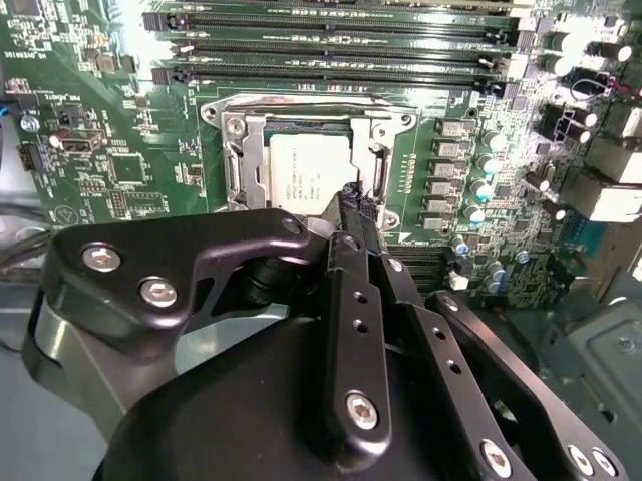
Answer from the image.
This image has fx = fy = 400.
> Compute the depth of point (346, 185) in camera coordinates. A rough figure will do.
approximately 20 cm
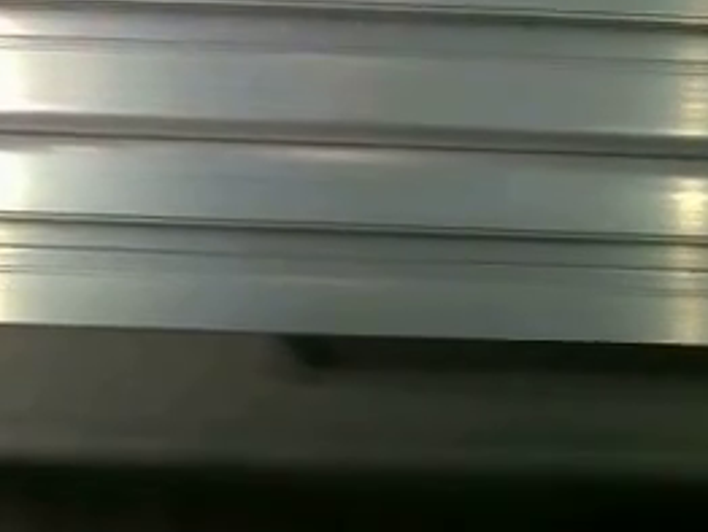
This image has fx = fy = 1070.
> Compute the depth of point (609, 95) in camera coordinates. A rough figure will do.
approximately 20 cm
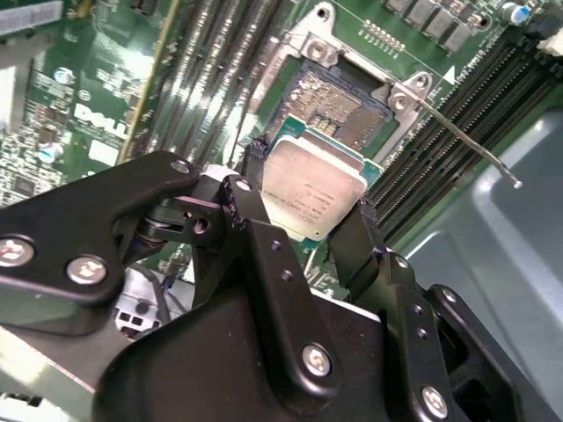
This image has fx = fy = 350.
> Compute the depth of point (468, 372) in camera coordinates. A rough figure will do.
approximately 9 cm
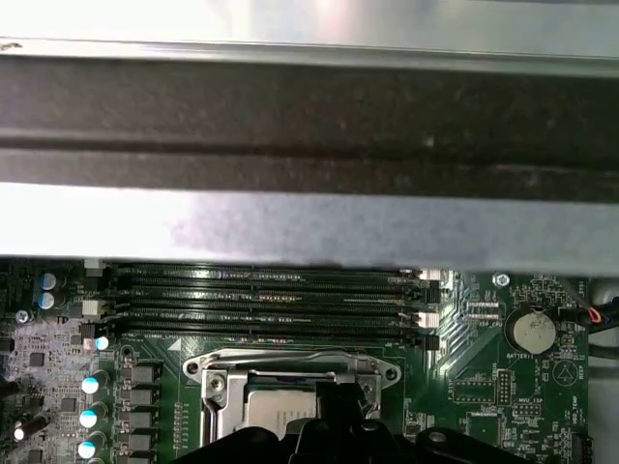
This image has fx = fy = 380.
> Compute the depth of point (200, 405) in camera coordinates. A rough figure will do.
approximately 18 cm
